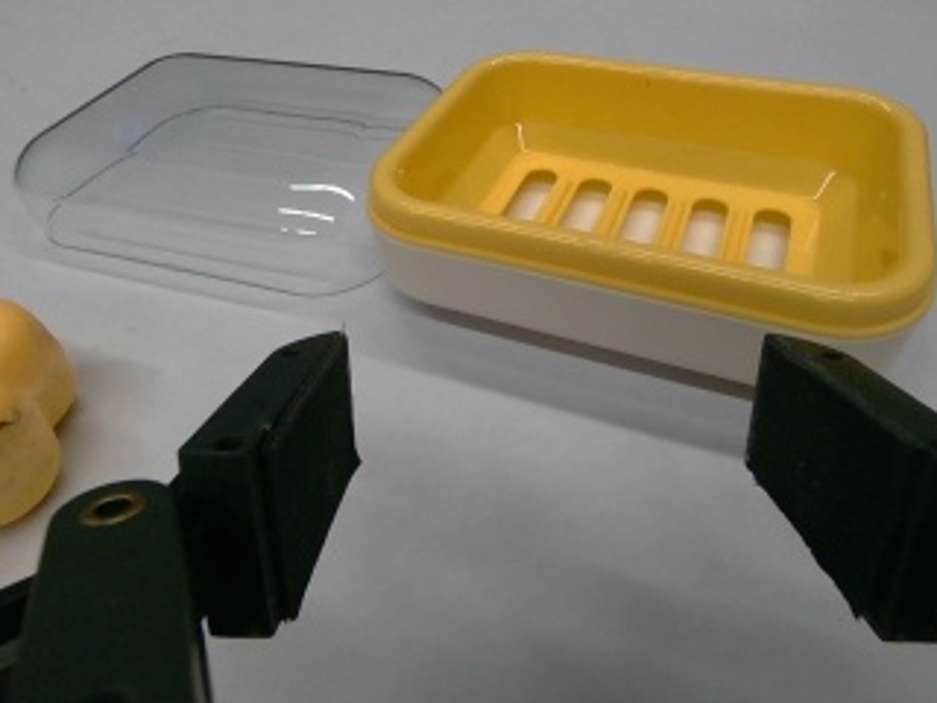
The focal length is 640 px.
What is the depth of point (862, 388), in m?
0.08
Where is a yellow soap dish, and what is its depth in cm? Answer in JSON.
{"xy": [654, 212], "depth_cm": 19.0}
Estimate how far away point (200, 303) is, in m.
0.18
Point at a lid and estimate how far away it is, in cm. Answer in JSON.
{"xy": [197, 177], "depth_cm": 23.0}
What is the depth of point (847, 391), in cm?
7.8
